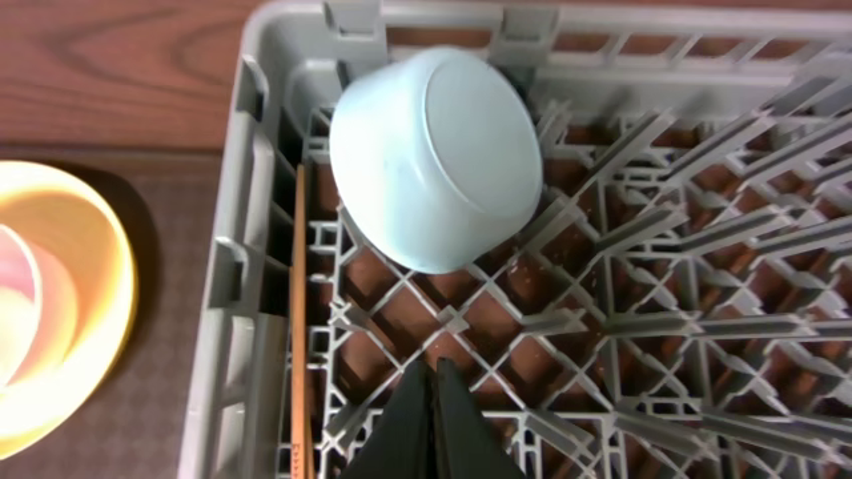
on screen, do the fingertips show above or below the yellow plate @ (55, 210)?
Below.
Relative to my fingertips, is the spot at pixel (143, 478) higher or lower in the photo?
Lower.
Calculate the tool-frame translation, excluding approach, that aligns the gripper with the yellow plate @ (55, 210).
24.9 cm left, 3.2 cm down.
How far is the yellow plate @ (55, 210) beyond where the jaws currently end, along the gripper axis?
19.7 cm.
